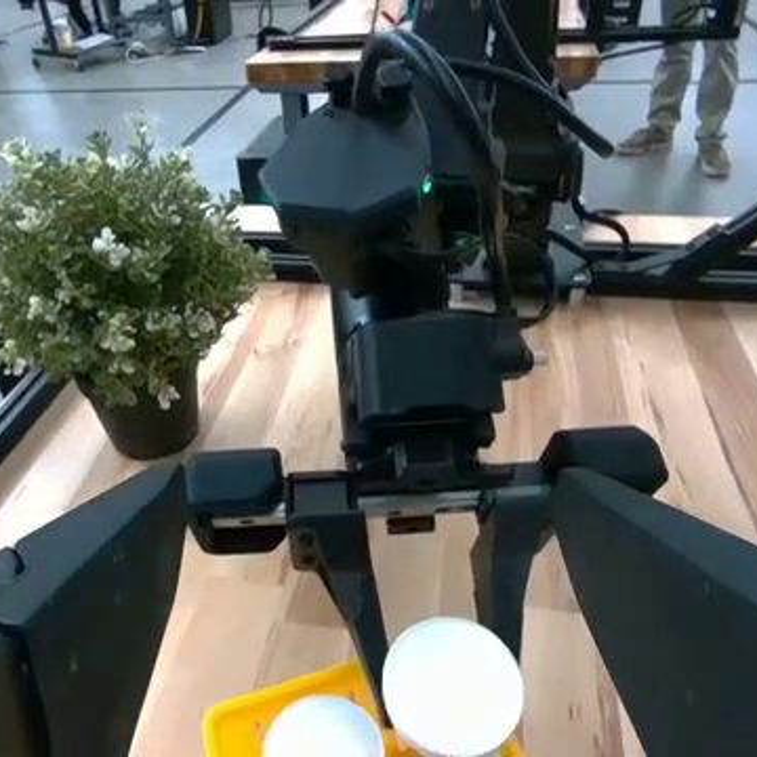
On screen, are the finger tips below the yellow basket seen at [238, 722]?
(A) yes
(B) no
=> (B)
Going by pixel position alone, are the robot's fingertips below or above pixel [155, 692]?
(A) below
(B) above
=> (B)
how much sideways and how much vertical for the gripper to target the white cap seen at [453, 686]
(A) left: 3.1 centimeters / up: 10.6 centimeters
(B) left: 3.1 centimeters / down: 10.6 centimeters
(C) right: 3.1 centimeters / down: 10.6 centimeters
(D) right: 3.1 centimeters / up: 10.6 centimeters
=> (C)
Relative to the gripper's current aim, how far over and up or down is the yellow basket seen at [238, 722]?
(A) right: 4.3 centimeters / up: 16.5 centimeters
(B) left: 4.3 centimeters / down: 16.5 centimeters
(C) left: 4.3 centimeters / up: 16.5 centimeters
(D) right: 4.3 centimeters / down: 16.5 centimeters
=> (B)
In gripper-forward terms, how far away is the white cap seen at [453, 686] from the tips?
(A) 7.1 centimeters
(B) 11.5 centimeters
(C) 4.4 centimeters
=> (A)
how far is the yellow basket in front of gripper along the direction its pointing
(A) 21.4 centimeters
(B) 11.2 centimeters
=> (B)
